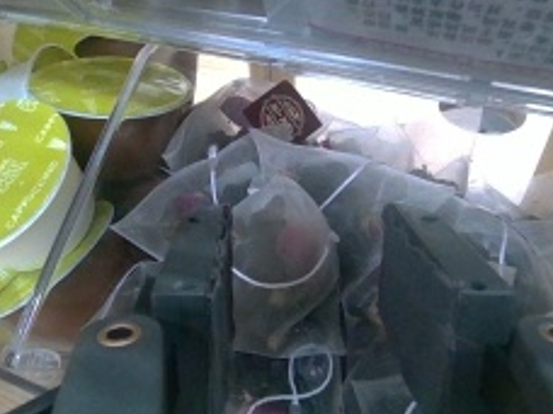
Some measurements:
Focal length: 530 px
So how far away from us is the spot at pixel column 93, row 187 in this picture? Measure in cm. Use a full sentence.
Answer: The depth of the spot at pixel column 93, row 187 is 14.2 centimetres.
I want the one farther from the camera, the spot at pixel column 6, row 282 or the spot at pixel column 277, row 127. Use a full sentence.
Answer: Between the spot at pixel column 6, row 282 and the spot at pixel column 277, row 127, the object deeper in the scene is the spot at pixel column 277, row 127.
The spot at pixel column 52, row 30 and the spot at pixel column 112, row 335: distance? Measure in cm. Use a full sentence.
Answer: The direct distance between the spot at pixel column 52, row 30 and the spot at pixel column 112, row 335 works out to 16.8 centimetres.
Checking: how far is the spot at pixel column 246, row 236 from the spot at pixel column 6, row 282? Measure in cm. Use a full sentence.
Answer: The segment joining the spot at pixel column 246, row 236 and the spot at pixel column 6, row 282 has a length of 7.2 centimetres.
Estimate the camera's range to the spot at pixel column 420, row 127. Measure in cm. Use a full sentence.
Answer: The spot at pixel column 420, row 127 sits 16.9 centimetres from the camera.
